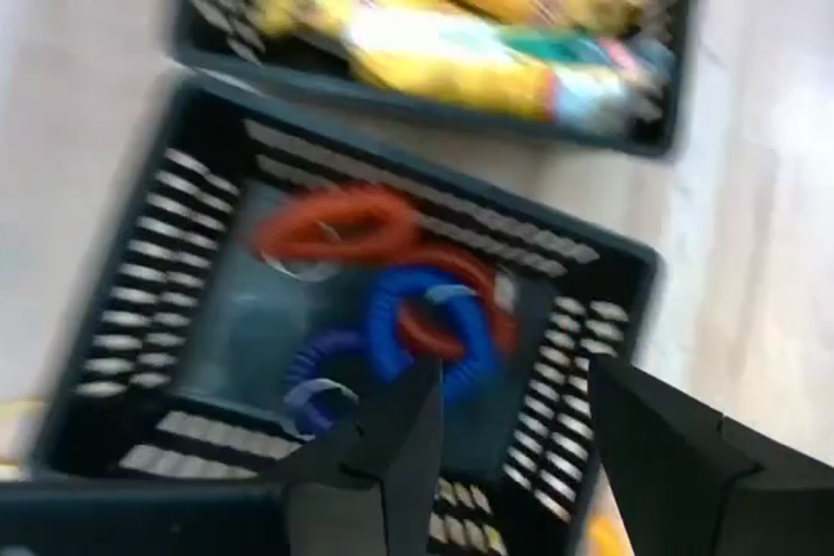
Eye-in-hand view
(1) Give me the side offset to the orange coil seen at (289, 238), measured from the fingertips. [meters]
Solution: 0.072 to the left
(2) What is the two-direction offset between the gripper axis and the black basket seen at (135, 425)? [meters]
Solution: 0.112 to the left, then 0.037 down
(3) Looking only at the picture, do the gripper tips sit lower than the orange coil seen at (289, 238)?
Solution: yes
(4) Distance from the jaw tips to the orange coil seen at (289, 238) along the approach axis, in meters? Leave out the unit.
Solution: 0.072
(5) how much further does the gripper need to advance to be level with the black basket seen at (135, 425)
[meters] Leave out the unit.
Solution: 0.030
